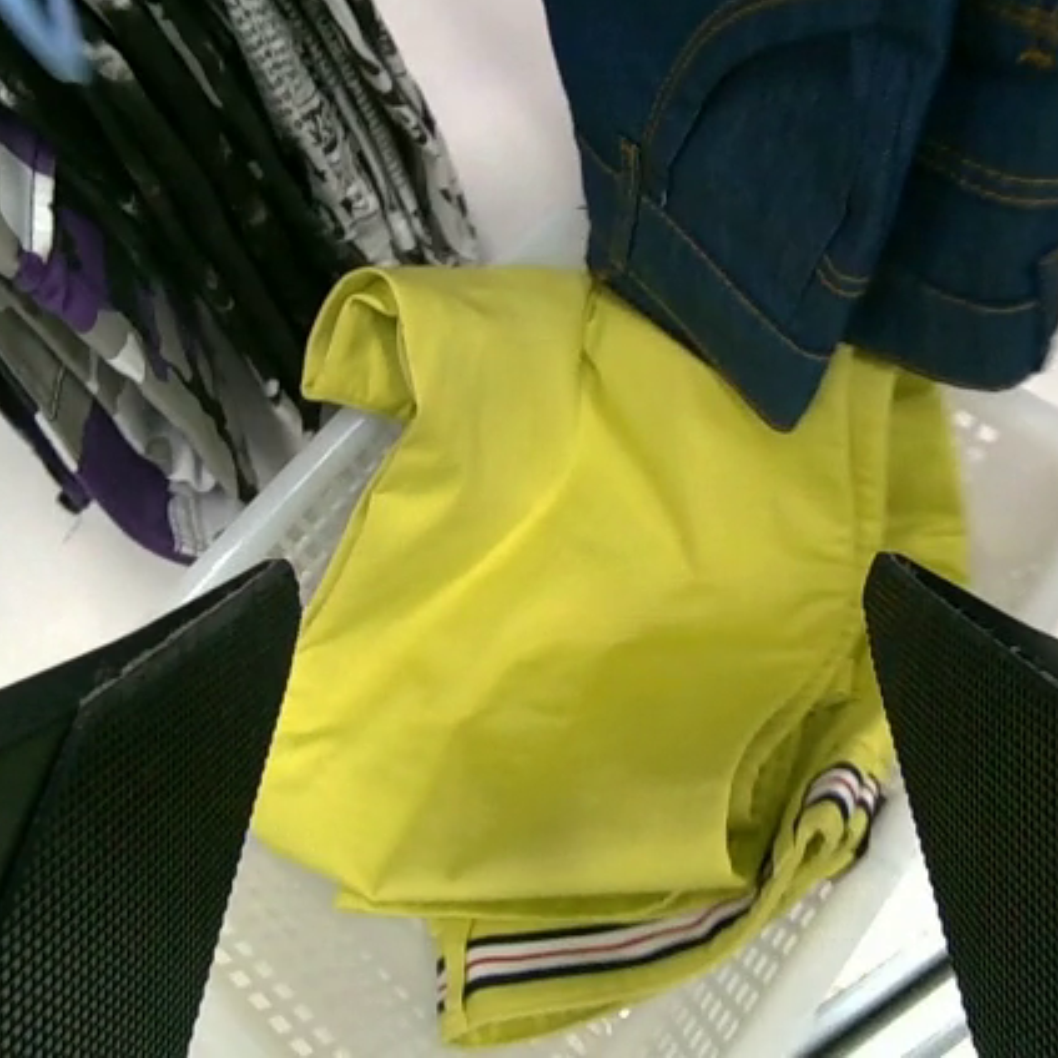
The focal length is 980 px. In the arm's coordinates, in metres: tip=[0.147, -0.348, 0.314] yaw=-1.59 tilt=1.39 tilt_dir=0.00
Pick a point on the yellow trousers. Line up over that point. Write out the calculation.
Yellow trousers: at (607, 684)
Where the gripper would land: (637, 809)
Offset right in the image ≈ -0.013 m
Offset up in the image ≈ 0.061 m
Image right, in the arm's axes = (cos(yaw), sin(yaw)) = (cos(-1.59), sin(-1.59)) = (-0.019, -1.000)
Image up, in the arm's axes = (-sin(yaw), cos(yaw)) = (1.000, -0.019)
Move = offset right * image right + offset up * image up = -0.013 * (-0.019, -1.000) + 0.061 * (1.000, -0.019) = (0.061, 0.012) m
Goal = tip + move = (0.147, -0.348) + (0.061, 0.012) = (0.208, -0.336) m
Distance to move = sqrt(0.061^2 + 0.012^2) = 0.062 m
Lined up before the move (within 0.02 m)? 0.062 >= 0.02, so no
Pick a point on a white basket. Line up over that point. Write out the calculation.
White basket: at (1031, 482)
Where the gripper would land: (637, 809)
Offset right in the image ≈ 0.153 m
Offset up in the image ≈ 0.115 m
Image right, in the arm's axes = (cos(yaw), sin(yaw)) = (cos(-1.59), sin(-1.59)) = (-0.019, -1.000)
Image up, in the arm's axes = (-sin(yaw), cos(yaw)) = (1.000, -0.019)
Move = offset right * image right + offset up * image up = 0.153 * (-0.019, -1.000) + 0.115 * (1.000, -0.019) = (0.112, -0.155) m
Goal = tip + move = (0.147, -0.348) + (0.112, -0.155) = (0.259, -0.503) m
Distance to move = sqrt(0.112^2 + (-0.155)^2) = 0.191 m
Lined up before the move (within 0.02 m)? 0.191 >= 0.02, so no
